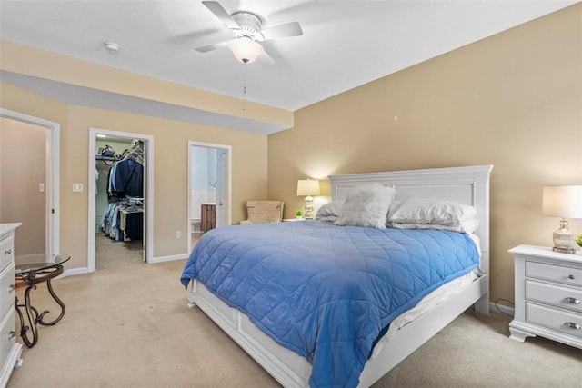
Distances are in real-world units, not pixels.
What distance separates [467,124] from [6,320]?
401 centimetres

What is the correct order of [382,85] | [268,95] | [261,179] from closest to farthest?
[382,85] → [268,95] → [261,179]

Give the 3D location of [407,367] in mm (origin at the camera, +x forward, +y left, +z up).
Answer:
(1745, -754, -1120)

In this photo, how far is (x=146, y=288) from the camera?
10.4 ft

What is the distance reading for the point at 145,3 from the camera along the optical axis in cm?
214

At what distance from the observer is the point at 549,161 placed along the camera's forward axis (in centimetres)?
231

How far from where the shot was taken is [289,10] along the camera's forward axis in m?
2.25

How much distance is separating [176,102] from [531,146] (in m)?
3.99

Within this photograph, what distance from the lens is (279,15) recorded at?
2.31 meters

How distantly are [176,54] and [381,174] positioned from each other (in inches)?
108

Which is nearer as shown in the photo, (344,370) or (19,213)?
(344,370)

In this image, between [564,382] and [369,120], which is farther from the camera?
[369,120]

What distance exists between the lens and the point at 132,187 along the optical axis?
6207mm

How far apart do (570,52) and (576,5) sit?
14.1 inches

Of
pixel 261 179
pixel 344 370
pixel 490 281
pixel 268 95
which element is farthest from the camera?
pixel 261 179

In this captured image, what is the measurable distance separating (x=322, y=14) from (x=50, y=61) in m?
2.86

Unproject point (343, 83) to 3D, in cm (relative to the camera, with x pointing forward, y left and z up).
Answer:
(375, -72, 154)

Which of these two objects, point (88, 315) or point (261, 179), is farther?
point (261, 179)

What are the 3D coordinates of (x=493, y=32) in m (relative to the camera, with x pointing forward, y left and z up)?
(2.56, -1.92, 1.53)

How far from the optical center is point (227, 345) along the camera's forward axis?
199 cm

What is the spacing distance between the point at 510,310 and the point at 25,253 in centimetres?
611

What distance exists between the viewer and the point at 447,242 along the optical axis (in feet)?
6.89

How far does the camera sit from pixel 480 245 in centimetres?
256
